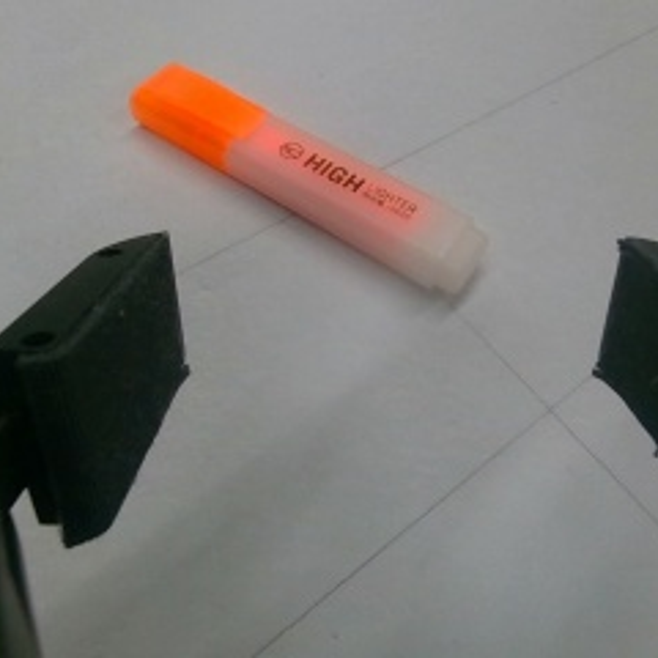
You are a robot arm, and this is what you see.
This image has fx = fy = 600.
Looking at the picture, what's the actual width of the orange highlighter at (311, 179)? The orange highlighter at (311, 179): about 0.022 m.
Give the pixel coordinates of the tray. I can't find the tray in this picture.
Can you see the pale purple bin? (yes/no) no
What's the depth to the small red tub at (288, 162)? I can't answer that: there isn't a small red tub in the photo.
